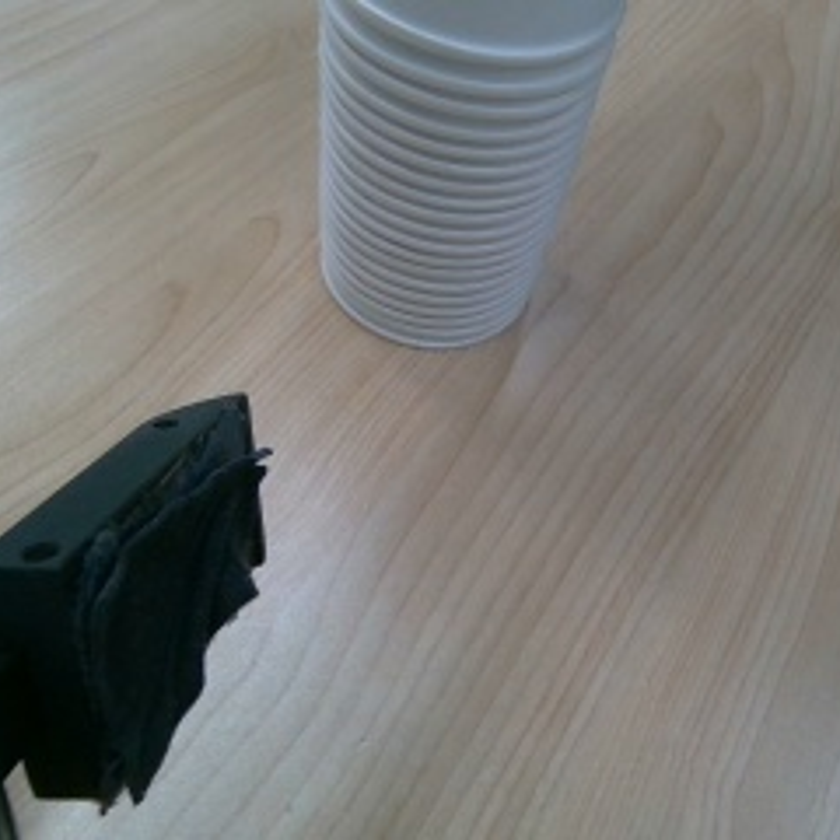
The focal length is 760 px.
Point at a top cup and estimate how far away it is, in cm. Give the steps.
Location: (505, 33)
Edge pixels: (383, 33), (610, 33)
Size in pixels = 610 - 383 = 227 px
Real size ~ 5.1 cm
Distance = focal length * real size / size in pixels = 760 * 5.1 / 227 = 17.1 cm
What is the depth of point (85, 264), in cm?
23.3
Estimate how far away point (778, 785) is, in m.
0.190
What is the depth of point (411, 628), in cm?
19.3
